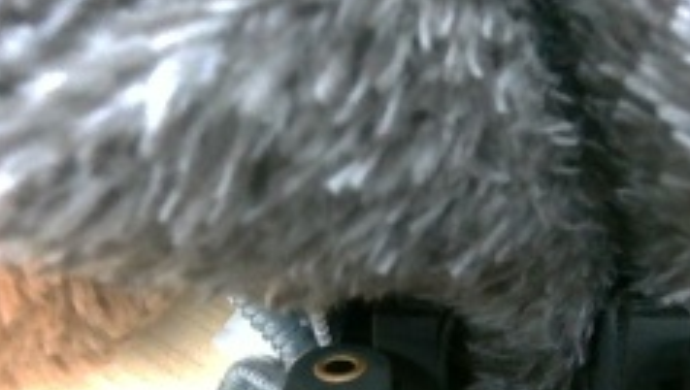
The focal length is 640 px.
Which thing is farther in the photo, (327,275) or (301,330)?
(301,330)

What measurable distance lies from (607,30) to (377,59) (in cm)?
2.4

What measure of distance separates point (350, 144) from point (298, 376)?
0.027m

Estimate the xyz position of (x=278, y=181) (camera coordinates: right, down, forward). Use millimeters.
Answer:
(-6, -1, 63)

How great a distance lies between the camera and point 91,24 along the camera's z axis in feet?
0.196

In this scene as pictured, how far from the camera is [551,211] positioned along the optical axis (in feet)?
0.233

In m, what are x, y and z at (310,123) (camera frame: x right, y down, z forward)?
(-0.003, -0.007, 0.062)

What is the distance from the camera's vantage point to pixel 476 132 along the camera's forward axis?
66 millimetres

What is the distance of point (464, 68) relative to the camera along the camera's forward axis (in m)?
0.065

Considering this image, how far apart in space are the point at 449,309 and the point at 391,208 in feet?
0.060

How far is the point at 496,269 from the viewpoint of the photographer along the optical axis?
7.2 centimetres

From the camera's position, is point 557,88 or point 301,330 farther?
point 301,330

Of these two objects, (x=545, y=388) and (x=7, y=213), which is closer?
(x=7, y=213)

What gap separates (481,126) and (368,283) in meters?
0.022

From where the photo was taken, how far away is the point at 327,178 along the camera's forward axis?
64mm

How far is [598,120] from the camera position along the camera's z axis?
6.8 cm

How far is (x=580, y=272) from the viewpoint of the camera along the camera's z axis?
0.075 metres

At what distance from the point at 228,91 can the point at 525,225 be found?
35mm

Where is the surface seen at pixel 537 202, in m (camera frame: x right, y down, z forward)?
(0.022, 0.001, 0.070)

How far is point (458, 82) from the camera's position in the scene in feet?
0.212
